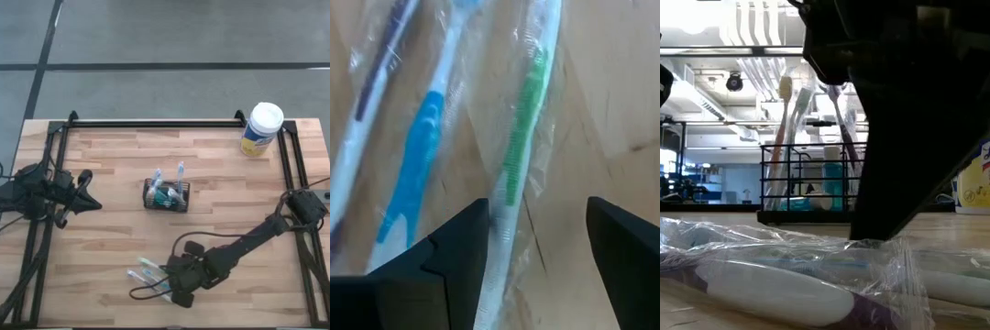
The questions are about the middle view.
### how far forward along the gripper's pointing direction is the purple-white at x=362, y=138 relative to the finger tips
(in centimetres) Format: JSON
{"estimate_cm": 1.9}

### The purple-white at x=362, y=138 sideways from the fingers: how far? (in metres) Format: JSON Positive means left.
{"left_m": 0.072}

